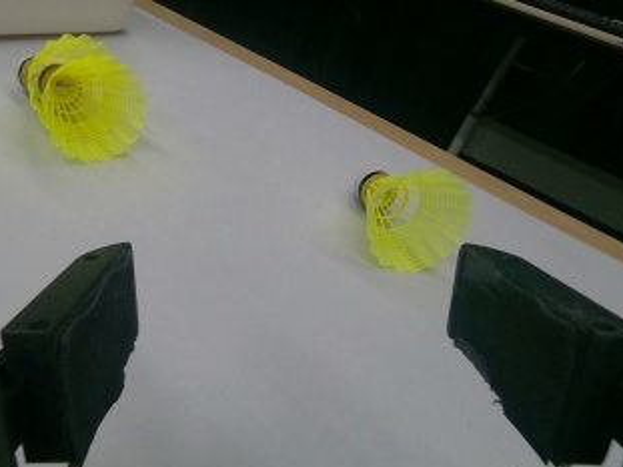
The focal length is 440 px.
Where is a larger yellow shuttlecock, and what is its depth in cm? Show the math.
Location: (81, 95)
Endpoints: (59, 39), (117, 155)
Apparent size = sqrt((117 - 59)^2 + (155 - 39)^2) = 130 px
Actual size: about 8.0 cm
Distance from the camera = focal length * actual size / apparent size = 440 * 8.0 / 130 = 27.1 cm
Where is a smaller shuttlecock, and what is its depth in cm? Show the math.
Location: (415, 219)
Endpoints: (413, 174), (421, 271)
Apparent size = sqrt((421 - 413)^2 + (271 - 174)^2) = 97 px
Actual size: about 6.0 cm
Distance from the camera = focal length * actual size / apparent size = 440 * 6.0 / 97 = 27.2 cm
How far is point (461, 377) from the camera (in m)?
0.211
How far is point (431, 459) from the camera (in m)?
0.174
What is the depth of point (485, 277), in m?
0.086
